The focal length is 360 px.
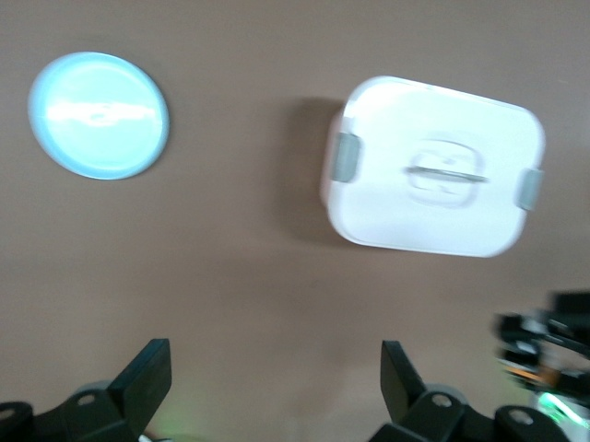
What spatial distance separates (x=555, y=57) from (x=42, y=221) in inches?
38.44

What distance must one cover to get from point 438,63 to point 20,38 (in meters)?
0.667

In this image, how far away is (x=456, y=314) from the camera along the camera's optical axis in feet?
2.555

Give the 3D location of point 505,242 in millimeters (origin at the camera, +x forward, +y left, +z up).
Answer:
(574, -336, -28)

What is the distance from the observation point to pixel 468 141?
0.522 m

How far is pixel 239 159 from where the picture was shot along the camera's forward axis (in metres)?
0.609

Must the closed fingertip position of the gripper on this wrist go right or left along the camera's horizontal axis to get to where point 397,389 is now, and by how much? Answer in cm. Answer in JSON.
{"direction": "right", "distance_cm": 4.5}

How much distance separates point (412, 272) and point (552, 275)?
0.362m

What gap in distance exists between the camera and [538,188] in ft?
2.473

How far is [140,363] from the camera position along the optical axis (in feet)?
0.419

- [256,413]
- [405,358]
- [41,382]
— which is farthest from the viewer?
[256,413]

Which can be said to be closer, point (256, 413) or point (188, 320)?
point (188, 320)

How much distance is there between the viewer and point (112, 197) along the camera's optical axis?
0.579m

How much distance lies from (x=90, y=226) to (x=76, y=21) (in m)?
0.306

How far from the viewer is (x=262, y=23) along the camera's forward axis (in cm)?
57.1

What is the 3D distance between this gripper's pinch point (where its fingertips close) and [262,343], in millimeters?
557

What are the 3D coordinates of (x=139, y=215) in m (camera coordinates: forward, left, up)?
(0.593, 0.264, 0.017)

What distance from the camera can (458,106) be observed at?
1.660 ft

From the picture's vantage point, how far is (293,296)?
0.685 m

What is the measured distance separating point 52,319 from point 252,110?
489mm

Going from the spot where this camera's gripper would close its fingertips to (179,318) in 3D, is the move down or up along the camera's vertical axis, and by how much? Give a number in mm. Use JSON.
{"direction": "down", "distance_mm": 107}

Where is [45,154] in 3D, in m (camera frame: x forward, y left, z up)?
(0.545, 0.388, 0.109)

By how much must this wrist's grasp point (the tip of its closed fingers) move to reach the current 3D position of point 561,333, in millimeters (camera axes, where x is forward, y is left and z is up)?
(168, -258, -40)

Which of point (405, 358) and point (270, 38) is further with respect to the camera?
point (270, 38)

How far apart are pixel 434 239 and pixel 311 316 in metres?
0.287

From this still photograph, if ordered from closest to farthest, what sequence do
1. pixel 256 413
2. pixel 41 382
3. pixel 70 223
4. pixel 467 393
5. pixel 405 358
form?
pixel 405 358
pixel 70 223
pixel 41 382
pixel 256 413
pixel 467 393
